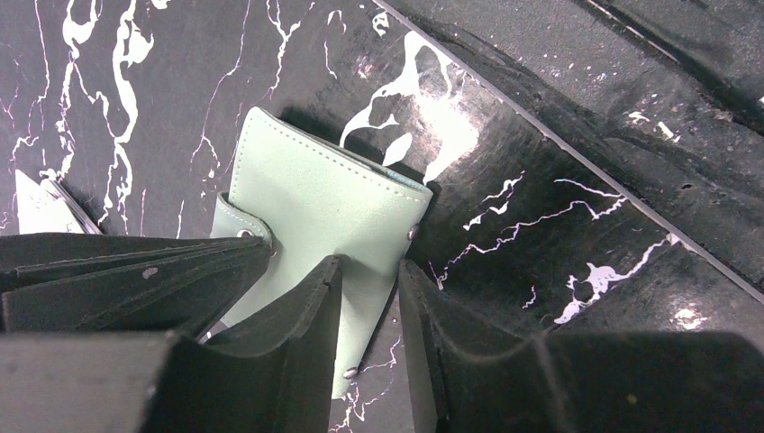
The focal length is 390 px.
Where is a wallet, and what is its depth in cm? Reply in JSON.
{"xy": [313, 198], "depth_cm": 14.5}
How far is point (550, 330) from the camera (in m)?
0.134
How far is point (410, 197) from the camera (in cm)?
13.4
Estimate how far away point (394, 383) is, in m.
0.172
